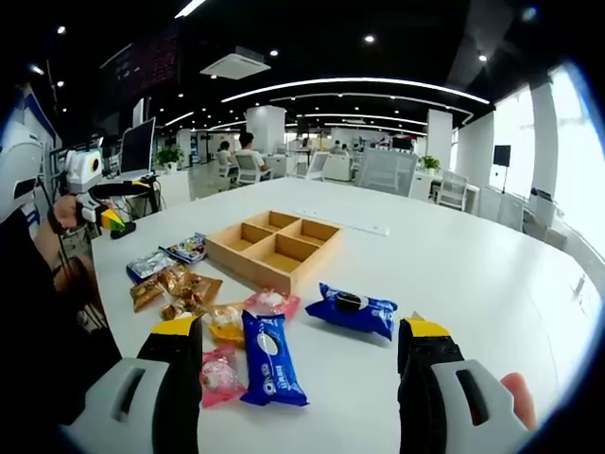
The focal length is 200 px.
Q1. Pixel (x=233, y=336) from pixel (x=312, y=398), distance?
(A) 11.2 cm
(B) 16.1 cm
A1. A

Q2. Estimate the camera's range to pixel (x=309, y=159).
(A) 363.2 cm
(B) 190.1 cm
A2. A

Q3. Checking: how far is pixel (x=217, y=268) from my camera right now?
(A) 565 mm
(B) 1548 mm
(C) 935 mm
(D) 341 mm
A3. D

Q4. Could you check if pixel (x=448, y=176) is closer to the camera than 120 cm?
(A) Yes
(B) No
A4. B

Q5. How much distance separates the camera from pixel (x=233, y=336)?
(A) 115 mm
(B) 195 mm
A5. B

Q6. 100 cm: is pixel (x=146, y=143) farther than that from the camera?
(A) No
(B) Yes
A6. A

